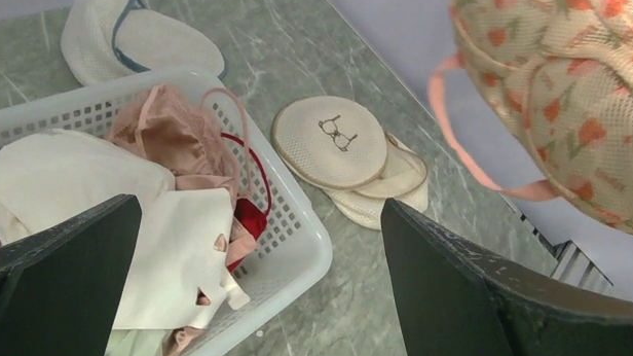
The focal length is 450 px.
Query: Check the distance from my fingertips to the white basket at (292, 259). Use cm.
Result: I estimate 31 centimeters.
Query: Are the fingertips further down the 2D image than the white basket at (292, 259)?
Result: No.
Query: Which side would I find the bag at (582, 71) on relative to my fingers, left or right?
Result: Confirmed: right.
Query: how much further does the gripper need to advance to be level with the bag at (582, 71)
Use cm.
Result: 18 centimeters or so.
